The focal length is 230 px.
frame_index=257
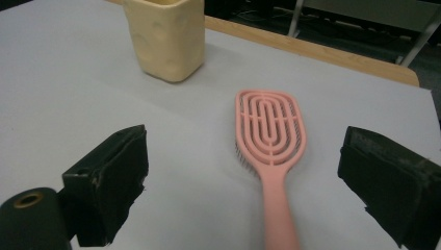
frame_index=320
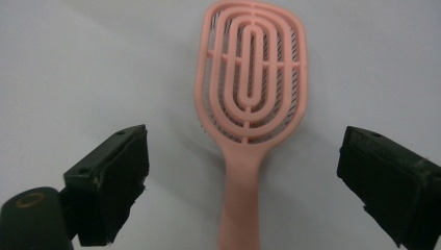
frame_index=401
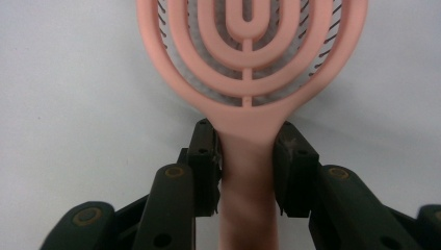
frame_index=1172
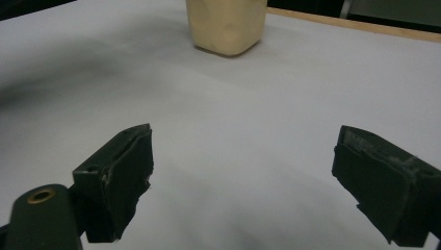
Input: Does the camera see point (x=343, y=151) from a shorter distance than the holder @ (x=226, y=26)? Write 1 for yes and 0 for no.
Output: 1
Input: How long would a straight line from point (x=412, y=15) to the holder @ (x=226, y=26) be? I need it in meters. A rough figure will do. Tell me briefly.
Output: roughly 1.59 m
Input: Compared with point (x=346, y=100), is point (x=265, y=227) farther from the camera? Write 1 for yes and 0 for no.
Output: 0
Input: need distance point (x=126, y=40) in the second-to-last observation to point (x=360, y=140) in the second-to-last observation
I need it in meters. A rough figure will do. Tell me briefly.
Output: About 0.12 m.
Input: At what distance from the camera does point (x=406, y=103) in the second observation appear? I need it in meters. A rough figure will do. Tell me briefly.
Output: That's 0.19 m.
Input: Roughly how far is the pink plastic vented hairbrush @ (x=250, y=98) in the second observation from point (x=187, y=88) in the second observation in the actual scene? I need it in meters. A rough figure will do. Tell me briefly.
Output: They're about 0.05 m apart.
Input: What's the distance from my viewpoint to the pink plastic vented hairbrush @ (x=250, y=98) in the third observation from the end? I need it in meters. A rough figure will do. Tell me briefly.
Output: 0.15 m from the camera.
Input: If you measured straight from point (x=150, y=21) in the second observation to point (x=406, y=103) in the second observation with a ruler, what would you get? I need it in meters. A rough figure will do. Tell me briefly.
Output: Around 0.23 m.
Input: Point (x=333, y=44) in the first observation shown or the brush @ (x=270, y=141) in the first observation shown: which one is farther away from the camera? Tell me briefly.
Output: Point (x=333, y=44) in the first observation shown.
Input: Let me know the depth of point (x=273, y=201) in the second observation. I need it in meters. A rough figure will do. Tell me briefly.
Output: The depth is 0.16 m.
